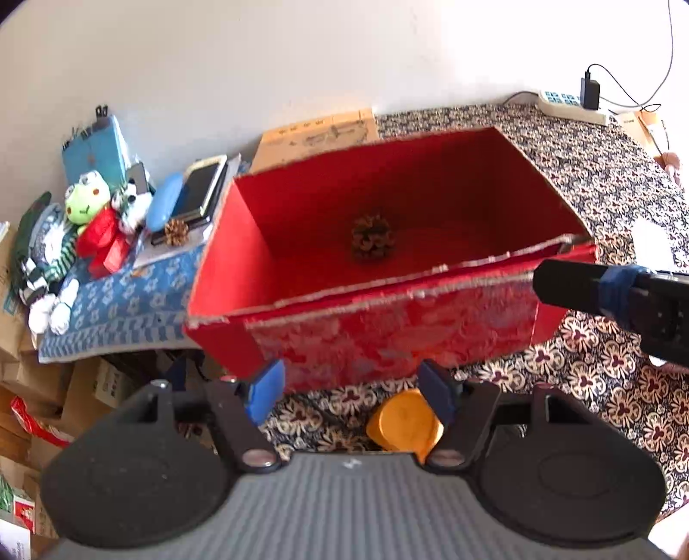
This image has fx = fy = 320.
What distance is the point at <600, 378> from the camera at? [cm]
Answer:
21.8cm
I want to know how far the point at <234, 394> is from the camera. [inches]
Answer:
3.5in
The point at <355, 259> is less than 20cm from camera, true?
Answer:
nope
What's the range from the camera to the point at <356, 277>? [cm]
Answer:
34.4cm
